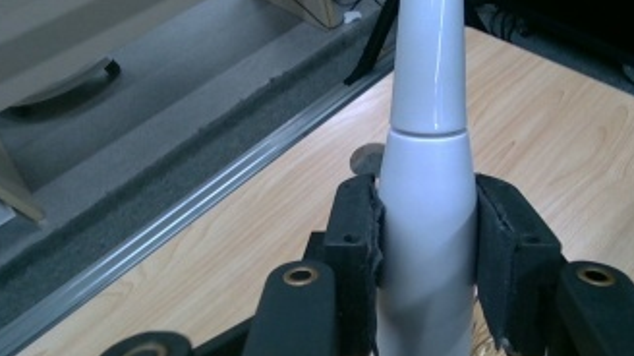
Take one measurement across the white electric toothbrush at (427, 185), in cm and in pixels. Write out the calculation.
Actual size: about 2.1 cm
Opposite edges: (379, 185), (474, 186)
Size in the image = sqrt((474 - 379)^2 + (186 - 185)^2) = 95 px
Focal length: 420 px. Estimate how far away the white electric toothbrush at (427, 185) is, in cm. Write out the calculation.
Depth = focal length * actual size / size in the image = 420 * 2.1 / 95 = 9.3 cm
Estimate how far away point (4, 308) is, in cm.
107.0
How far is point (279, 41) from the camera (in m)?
1.635
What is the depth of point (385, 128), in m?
0.470
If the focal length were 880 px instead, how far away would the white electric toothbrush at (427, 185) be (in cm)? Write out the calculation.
Depth = focal length * actual size / size in the image = 880 * 2.1 / 95 = 19.5 cm
